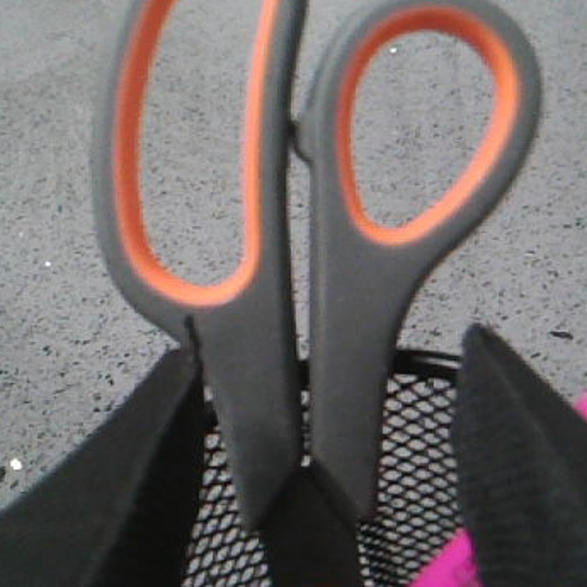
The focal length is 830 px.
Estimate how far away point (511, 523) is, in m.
0.09
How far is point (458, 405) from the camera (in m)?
0.11
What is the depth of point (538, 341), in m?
0.27
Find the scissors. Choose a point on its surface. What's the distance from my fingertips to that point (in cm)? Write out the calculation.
Where the fingertips would meet: pixel (339, 400), depth: about 11.7 cm
Scissors: pixel (368, 264), depth: about 10.5 cm
Ahead = object depth - fingertip depth = 10.5 - 11.7 = -1.2 cm
Right of the fingertips: about 0.4 cm
Down from the fingertips: about -2.0 cm
Total distance = sqrt(ahead^2 + right^2 + down^2) = sqrt((-1.2)^2 + 0.4^2 + (-2.0)^2) = 2.4 cm
